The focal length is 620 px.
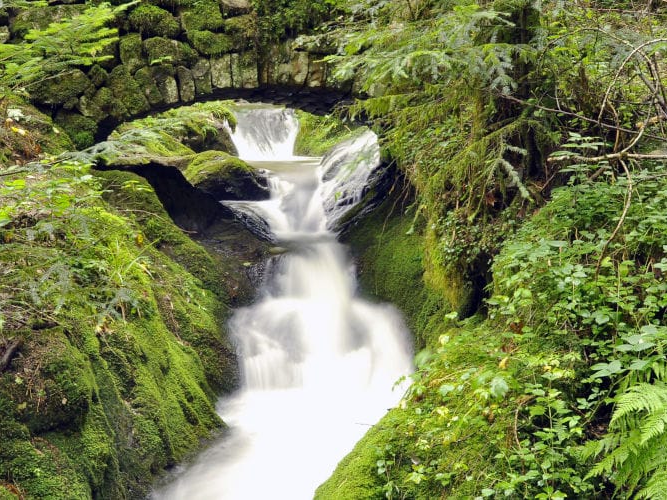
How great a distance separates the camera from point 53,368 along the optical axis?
13.8 feet

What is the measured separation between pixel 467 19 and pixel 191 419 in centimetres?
416

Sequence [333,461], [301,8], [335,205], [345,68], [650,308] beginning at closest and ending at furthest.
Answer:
[650,308] → [345,68] → [333,461] → [301,8] → [335,205]

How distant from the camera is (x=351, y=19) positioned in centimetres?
568

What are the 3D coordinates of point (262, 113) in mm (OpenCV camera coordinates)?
(-2202, -4196, 18786)

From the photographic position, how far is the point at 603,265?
3.73 meters

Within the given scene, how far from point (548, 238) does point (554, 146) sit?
1.06m

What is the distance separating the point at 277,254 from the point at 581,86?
17.9 ft

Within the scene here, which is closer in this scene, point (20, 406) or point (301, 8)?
point (20, 406)

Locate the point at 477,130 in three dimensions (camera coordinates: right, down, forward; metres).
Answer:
(1.21, -1.01, 5.34)

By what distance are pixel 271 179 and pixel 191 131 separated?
8.81 feet

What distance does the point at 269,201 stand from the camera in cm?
1149

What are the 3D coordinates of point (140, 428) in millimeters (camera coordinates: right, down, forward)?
(-1612, 1489, 5013)

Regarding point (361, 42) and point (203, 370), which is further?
point (203, 370)

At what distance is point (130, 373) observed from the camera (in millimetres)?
5265

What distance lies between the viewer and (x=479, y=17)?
13.4 feet

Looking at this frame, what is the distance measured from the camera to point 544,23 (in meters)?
5.53

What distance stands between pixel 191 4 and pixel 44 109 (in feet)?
7.98

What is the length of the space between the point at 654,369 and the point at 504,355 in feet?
3.16

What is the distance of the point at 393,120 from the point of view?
621 centimetres

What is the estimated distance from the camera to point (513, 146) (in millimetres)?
4982

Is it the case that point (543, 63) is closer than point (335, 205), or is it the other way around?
point (543, 63)

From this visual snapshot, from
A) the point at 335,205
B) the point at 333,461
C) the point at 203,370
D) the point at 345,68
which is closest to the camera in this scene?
the point at 345,68
